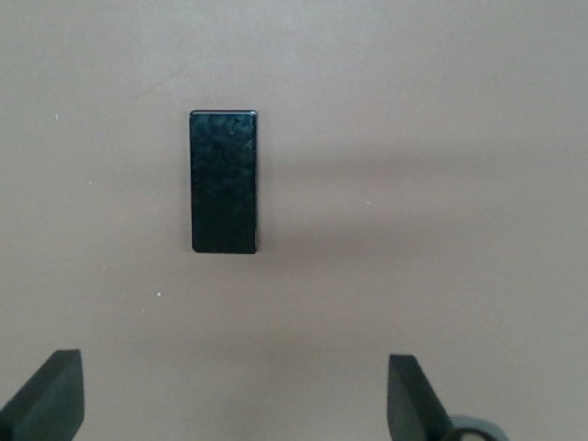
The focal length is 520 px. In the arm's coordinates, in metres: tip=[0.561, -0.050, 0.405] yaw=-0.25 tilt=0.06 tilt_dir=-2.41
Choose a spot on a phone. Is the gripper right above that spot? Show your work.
Phone: pixel (222, 133)
Going straight down, the gripper lands at: (273, 170)
Error right in the image ≈ -0.053 m
Error up in the image ≈ 0.041 m
Image right, in the arm's axes = (cos(yaw), sin(yaw)) = (cos(-0.25), sin(-0.25)) = (0.969, -0.247)
Image up, in the arm's axes = (-sin(yaw), cos(yaw)) = (0.247, 0.969)
Move = error right · image right + error up · image up = -0.053 · (0.969, -0.247) + 0.041 · (0.247, 0.969) = (-0.041, 0.053) m
Goal = tip + move = (0.561, -0.050) + (-0.041, 0.053) = (0.520, 0.003) m
Distance to move = √((-0.041)² + 0.053²) = 0.067 m
Lined up (within 0.02 m)? 0.067 ≥ 0.02, so no
